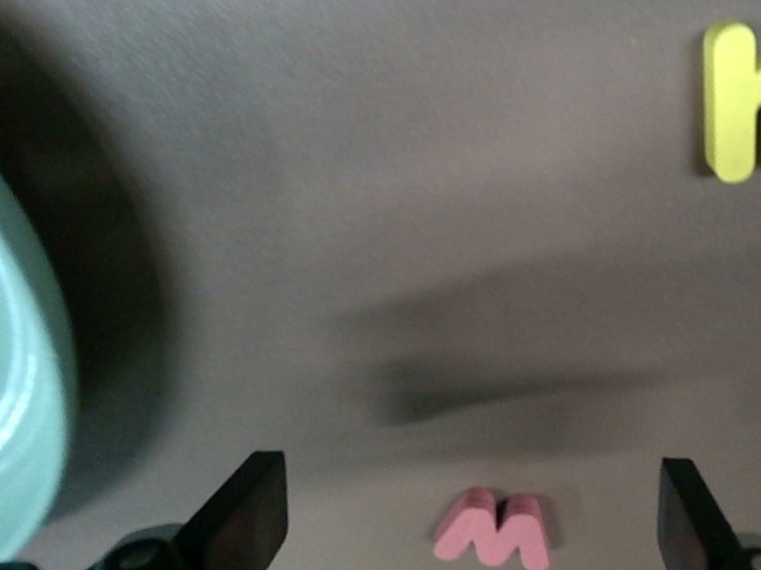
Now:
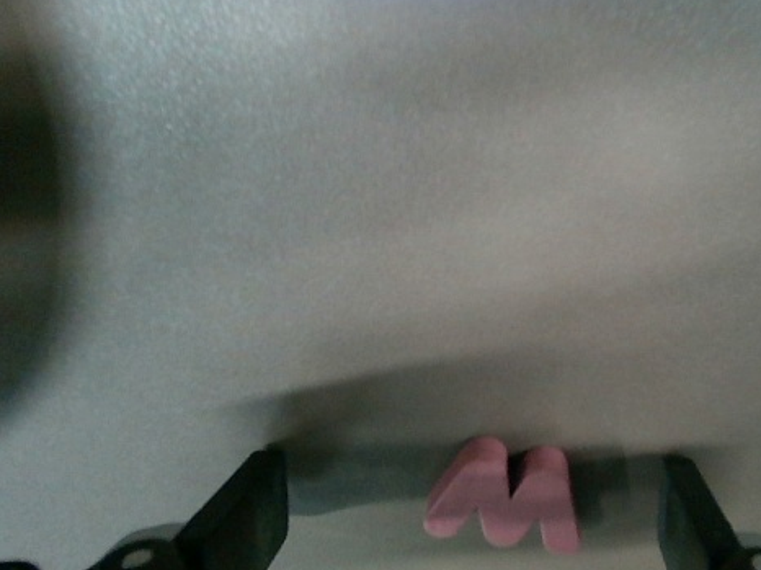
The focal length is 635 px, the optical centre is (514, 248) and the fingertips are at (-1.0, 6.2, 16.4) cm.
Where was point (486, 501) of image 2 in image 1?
[480, 535]
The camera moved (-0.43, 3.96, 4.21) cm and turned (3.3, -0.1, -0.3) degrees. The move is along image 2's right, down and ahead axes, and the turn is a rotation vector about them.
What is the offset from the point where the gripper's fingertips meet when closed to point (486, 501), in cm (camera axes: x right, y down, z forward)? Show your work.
In image 1: (480, 535)
Lens distortion: small
Without the rotation = (480, 535) rotated by (-3.3, 0.1, 0.3) degrees = (479, 580)
Shift in y = 580 − 501 = 79 px
Pixels from centre = 580 − 248 = 332 px
Depth = (focal length × move down − pixels from centre × move ahead) ÷ shift = (635 × 3.96 − 332 × 4.21) ÷ 79 = (2514.6 − 1397.72) ÷ 79 = 1116.88 ÷ 79 = 14.1 cm
Right of the camera = (x − centre x) × depth ÷ focal length = (486 − 514) × 14.1 ÷ 635 = -0.6 cm
Down from the camera = (y − centre y) × depth ÷ focal length = (501 − 248) × 14.1 ÷ 635 = 5.6 cm
From the fingertips = (right, down, depth) − fingertips = (-0.6, 5.6, 14.1) − (-1.0, 6.2, 16.4) = (0.4, -0.6, -2.3) cm
Between the fingers? yes
